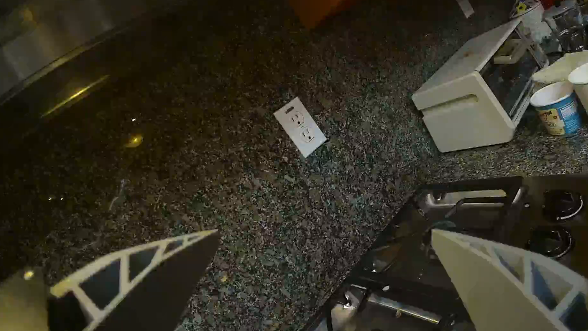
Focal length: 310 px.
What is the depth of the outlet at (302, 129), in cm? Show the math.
True size ~ 11.1 cm
Edge pixels: (285, 105), (315, 148)
Size in pixels = sqrt((315 - 285)**2 + (148 - 105)**2) = 52 px
Depth = focal length * true size / size in pixels = 310 * 11.1 / 52 = 66.2 cm
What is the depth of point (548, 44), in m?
0.898
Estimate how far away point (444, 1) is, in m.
0.975
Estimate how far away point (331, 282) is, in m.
0.636
